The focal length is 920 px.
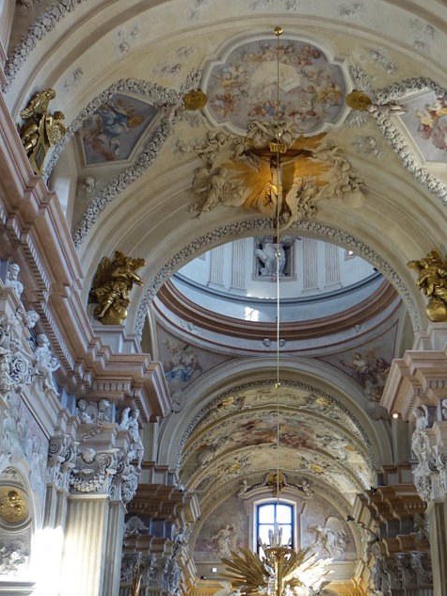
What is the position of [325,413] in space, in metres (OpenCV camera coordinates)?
(2.89, 3.29, 25.95)

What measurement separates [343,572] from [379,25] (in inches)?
924

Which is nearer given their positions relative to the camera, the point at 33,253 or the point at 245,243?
the point at 33,253

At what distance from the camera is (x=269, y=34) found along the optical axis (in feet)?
45.7

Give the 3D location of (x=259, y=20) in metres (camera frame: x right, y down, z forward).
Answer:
(0.52, -3.91, 13.62)

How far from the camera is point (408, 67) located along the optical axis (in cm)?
1376

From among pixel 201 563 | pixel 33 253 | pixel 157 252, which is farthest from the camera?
pixel 201 563

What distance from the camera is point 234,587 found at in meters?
24.3

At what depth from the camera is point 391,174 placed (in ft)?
52.1

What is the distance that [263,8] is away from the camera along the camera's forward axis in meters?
13.4

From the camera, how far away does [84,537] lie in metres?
13.8

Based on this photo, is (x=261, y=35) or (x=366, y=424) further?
(x=366, y=424)

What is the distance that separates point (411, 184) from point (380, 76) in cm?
228

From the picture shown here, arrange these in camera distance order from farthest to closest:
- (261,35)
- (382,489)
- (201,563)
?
(201,563) → (382,489) → (261,35)

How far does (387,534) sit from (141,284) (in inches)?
370

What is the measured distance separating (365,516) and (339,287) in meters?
6.60

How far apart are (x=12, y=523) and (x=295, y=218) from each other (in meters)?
7.53

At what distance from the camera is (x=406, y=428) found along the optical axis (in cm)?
2250

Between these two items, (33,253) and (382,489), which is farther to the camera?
(382,489)

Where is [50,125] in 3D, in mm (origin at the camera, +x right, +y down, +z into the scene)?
(-2202, -2176, 12288)

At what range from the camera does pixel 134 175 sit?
15.3m

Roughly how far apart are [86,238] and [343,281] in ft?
37.7

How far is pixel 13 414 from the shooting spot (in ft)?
38.0
